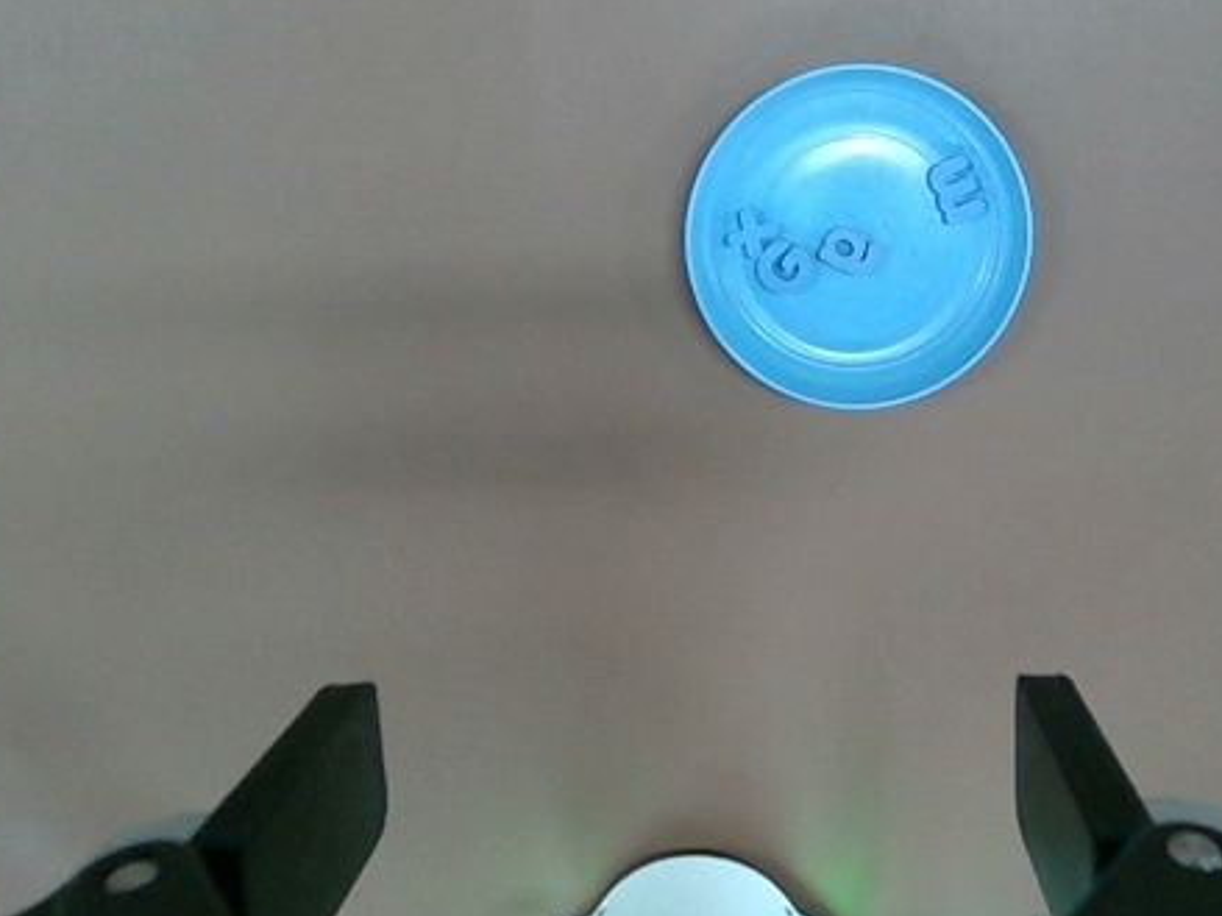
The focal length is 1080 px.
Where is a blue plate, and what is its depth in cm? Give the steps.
Pixel: (858, 238)
Opposite edges: (686, 236), (1031, 236)
Size in pixels = 1031 − 686 = 345 px
Physical size ≈ 19.7 cm
Depth = focal length × physical size / size in pixels = 1080 × 19.7 / 345 = 61.7 cm
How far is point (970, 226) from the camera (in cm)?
62.7
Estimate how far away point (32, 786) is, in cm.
70.1
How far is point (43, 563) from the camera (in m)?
0.671
